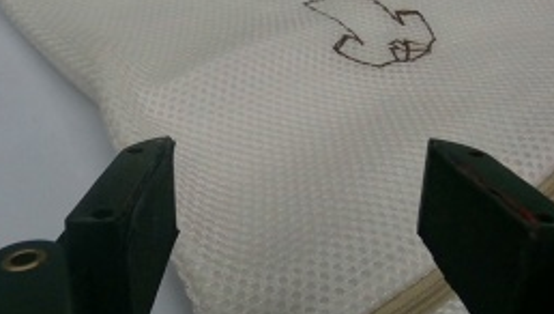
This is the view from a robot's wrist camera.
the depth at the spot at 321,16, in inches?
around 9.6in
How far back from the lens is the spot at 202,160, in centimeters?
around 18.2cm
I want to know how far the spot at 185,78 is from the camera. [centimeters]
around 20.7cm
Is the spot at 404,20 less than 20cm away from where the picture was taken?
no
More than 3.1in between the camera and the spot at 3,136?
yes
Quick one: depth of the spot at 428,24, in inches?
around 9.9in
